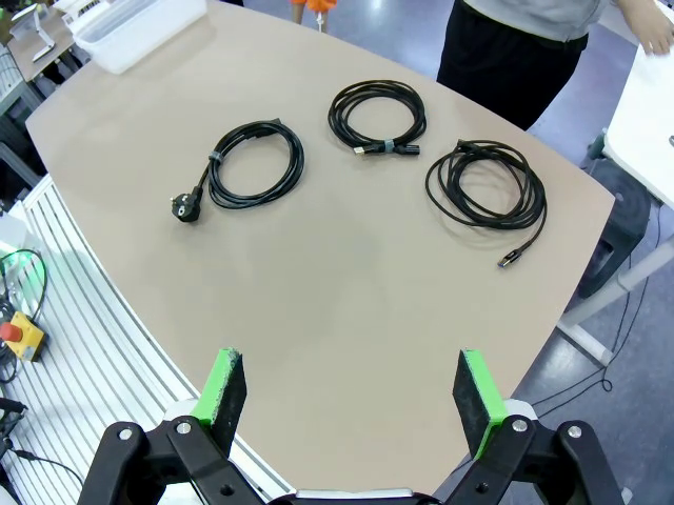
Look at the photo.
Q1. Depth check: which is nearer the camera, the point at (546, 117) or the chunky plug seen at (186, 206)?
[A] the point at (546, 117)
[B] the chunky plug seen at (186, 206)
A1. [B] the chunky plug seen at (186, 206)

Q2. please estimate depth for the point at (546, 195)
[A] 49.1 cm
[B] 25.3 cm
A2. [A] 49.1 cm

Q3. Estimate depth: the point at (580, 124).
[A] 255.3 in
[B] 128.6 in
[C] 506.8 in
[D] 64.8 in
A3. [D] 64.8 in

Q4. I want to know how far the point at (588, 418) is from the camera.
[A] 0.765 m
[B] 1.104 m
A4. [B] 1.104 m

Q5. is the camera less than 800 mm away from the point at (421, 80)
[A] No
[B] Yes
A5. [B] Yes

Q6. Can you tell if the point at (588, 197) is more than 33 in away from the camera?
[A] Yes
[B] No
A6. [B] No

